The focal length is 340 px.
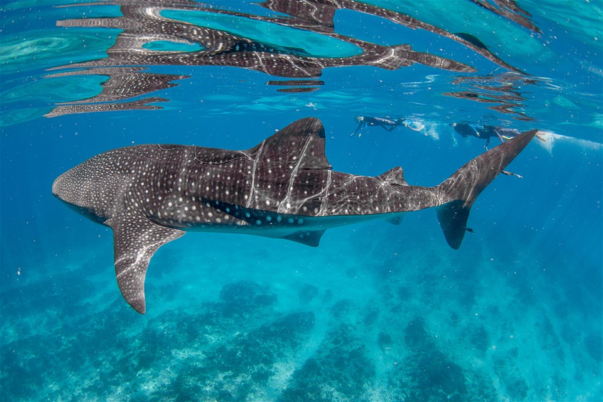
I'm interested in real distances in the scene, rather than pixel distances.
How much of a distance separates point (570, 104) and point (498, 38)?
471 inches

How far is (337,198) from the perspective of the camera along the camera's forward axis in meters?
5.33

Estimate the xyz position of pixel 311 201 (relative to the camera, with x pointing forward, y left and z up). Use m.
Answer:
(5.38, -0.17, -0.02)

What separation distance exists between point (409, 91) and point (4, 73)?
61.1 ft

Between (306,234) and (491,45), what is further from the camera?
(491,45)

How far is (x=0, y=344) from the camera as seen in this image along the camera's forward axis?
1702cm

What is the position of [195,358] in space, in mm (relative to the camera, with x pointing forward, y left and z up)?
(14117, 4453, -6620)

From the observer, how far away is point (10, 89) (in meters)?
16.6

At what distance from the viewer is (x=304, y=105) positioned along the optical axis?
86.8 ft

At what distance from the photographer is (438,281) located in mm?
22906

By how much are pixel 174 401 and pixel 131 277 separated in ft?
28.6

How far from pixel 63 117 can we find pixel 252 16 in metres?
29.7

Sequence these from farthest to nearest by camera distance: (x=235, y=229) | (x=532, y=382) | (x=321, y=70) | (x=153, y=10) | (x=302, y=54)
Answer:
(x=532, y=382) > (x=321, y=70) > (x=302, y=54) > (x=153, y=10) > (x=235, y=229)

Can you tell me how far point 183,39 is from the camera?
9.74m

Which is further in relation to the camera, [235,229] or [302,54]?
[302,54]

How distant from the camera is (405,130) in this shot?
5812 cm

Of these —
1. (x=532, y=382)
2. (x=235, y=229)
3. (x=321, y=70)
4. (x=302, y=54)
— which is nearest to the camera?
(x=235, y=229)

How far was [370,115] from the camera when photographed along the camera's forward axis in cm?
3109

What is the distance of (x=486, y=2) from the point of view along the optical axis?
7.50 m

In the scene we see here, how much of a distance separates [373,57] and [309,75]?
4.01 meters

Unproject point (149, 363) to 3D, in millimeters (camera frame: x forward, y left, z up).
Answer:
(13742, 6238, -6676)

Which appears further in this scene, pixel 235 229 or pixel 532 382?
pixel 532 382

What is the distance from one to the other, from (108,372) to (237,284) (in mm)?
9356
